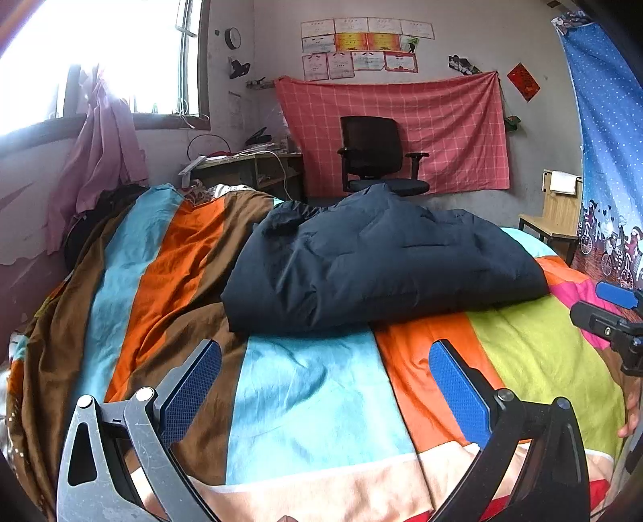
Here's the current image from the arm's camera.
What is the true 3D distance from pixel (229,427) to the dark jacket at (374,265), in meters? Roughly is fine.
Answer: 0.25 m.
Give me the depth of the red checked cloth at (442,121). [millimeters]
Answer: 1541 mm.
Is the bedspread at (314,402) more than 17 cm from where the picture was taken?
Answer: Yes.
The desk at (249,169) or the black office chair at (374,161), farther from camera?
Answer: The black office chair.
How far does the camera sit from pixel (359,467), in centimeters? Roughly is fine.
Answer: 17 cm.
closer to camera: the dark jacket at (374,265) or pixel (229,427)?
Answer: Pixel (229,427).
